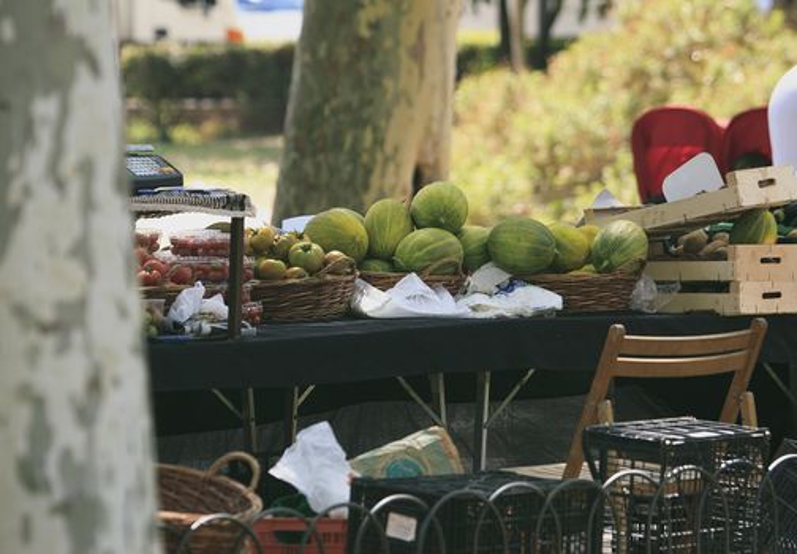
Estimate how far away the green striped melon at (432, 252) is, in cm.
924.3
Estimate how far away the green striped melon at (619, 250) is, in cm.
947.4
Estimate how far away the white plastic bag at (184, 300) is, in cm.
805.9
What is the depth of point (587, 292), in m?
9.320
